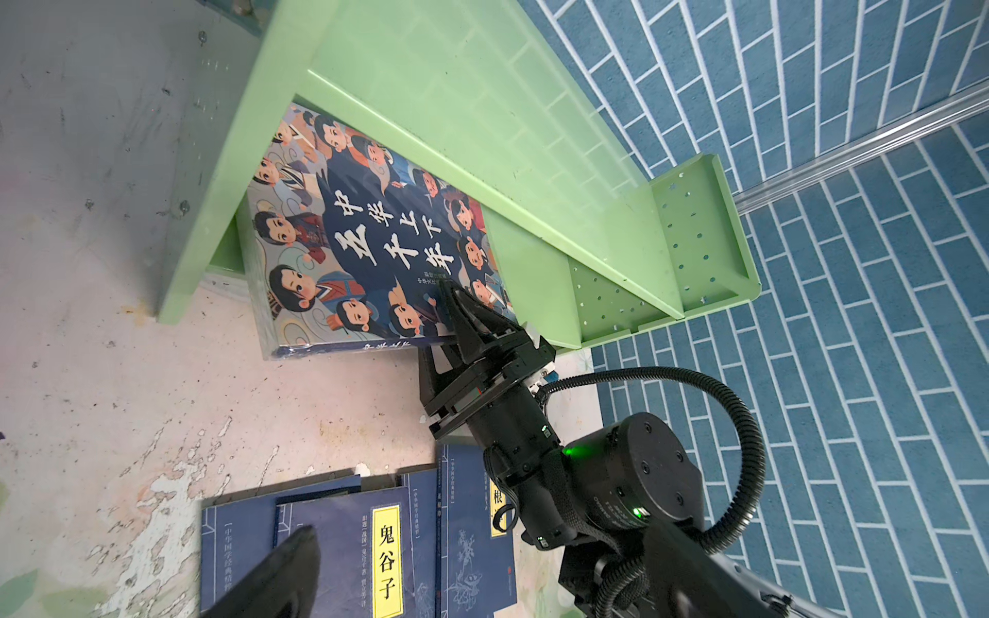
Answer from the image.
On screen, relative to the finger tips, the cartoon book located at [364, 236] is higher.
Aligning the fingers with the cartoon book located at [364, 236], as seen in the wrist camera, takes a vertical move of 3.5cm up.
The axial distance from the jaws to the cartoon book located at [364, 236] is 20.1cm.
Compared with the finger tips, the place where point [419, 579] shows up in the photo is lower.
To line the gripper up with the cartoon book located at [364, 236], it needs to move 8.3cm left.
